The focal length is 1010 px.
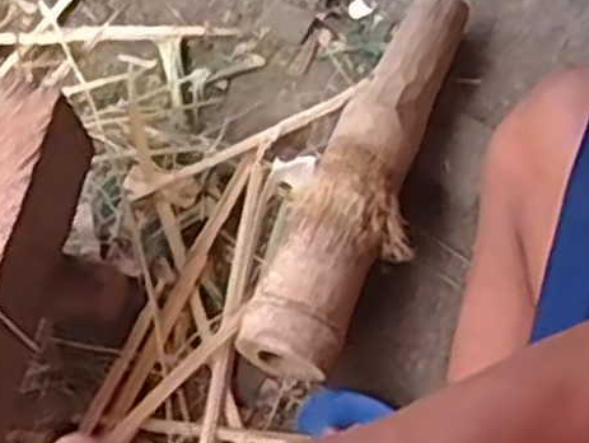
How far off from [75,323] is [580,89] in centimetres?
49.2

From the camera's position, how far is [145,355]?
2.792ft

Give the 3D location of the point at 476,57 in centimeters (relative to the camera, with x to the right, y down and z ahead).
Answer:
(19.3, -17.3, 107.0)

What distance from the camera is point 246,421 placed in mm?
847

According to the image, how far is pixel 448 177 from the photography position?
98.2 centimetres

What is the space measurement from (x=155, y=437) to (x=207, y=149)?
0.930 feet

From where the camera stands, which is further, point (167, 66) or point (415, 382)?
point (167, 66)

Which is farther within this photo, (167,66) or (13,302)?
(167,66)

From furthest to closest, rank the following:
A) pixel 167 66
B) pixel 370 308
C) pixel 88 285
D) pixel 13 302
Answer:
pixel 167 66, pixel 370 308, pixel 88 285, pixel 13 302

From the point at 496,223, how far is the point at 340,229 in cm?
28.2

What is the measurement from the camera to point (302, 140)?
983 mm

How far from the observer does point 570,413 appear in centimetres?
33.8

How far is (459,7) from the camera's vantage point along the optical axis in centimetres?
104.5

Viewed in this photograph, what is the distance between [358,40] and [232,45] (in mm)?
134

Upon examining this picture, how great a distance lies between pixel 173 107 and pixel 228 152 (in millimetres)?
81

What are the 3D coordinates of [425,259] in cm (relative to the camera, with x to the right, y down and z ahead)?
(12.3, 3.5, 94.1)

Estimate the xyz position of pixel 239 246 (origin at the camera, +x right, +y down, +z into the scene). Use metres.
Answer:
(-0.050, 0.023, 0.918)

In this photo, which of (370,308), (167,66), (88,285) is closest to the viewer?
(88,285)

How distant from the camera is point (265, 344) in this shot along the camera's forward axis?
2.661ft

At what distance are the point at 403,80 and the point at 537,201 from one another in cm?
42.9

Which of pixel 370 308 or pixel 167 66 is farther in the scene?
pixel 167 66

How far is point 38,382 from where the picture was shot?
0.837m

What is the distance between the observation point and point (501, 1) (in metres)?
1.095
